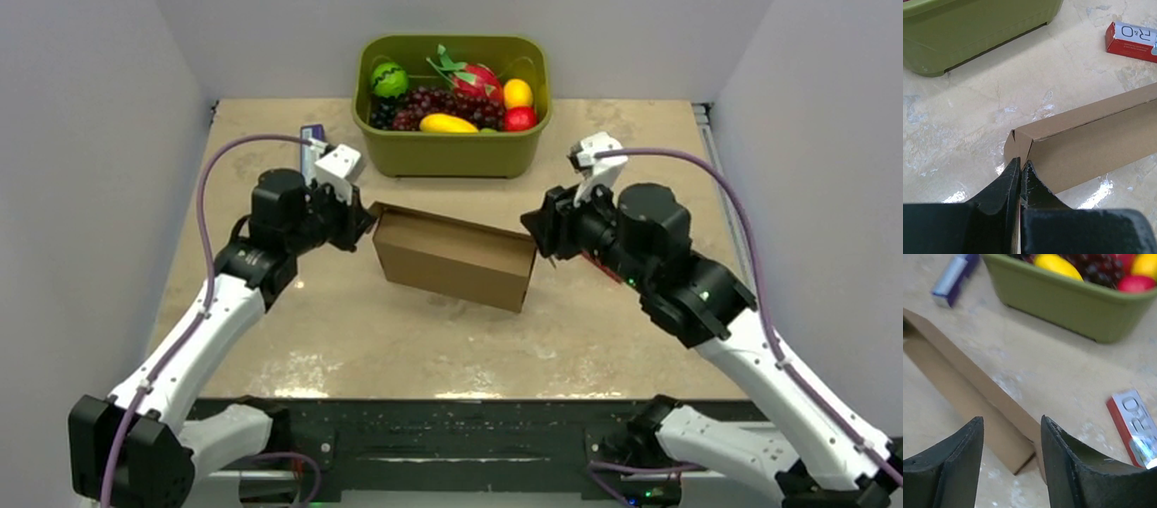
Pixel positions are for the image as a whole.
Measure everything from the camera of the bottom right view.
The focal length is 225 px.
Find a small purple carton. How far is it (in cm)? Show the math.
Location: (954, 274)
Opposite edges: (944, 271), (962, 281)
Apparent size = √((962 − 944)² + (281 − 271)²) = 21 px
Physical size ≈ 5.6 cm
Distance = focal length × physical size / apparent size = 225 × 5.6 / 21 = 60.0 cm
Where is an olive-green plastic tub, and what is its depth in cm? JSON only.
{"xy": [1071, 305], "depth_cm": 41.6}
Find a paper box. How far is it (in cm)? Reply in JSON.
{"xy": [969, 390], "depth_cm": 29.9}
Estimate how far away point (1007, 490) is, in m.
0.41
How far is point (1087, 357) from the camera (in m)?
0.49
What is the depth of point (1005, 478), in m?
0.42
